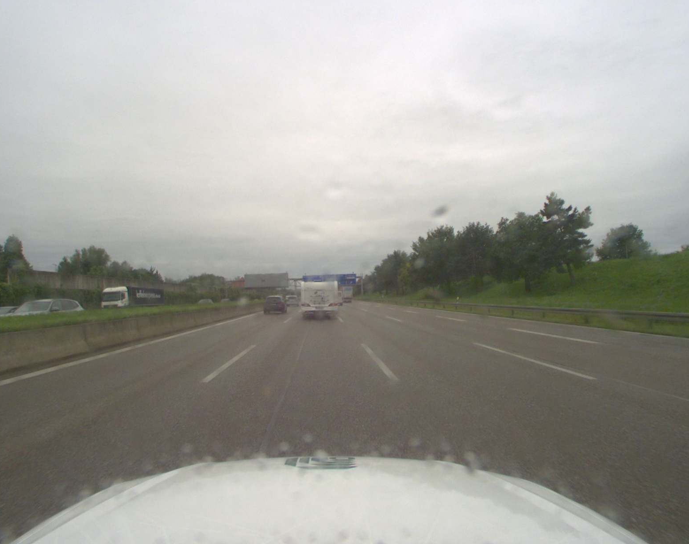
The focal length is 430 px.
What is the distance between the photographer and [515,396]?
656cm

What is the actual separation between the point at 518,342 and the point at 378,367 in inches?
267

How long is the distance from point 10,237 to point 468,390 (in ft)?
212

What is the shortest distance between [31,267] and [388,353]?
60.4 meters

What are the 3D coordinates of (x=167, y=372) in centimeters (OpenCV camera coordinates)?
(-372, 206, 860)

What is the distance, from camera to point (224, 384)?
7.43 meters

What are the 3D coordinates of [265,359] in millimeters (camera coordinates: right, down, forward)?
(-1979, 2119, 10257)

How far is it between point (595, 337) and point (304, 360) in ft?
36.1

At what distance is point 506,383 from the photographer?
24.4ft

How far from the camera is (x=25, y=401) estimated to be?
6.03 metres

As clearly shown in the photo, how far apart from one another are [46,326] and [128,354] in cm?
207

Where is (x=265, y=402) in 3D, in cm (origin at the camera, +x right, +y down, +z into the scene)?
(-118, 188, 610)

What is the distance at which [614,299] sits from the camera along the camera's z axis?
30.6 m

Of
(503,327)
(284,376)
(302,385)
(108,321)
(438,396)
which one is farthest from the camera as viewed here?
(503,327)

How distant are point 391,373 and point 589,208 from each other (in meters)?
44.7

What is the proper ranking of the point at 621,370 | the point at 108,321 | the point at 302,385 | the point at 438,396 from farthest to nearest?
the point at 108,321 > the point at 621,370 > the point at 302,385 > the point at 438,396

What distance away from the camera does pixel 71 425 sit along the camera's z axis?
485 centimetres

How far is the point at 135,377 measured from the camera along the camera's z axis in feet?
25.7

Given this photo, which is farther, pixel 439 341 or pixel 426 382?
pixel 439 341

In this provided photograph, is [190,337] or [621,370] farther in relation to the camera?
[190,337]

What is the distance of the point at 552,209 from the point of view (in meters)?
47.2

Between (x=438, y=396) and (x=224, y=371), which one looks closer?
(x=438, y=396)

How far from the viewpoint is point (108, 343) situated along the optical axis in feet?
41.2
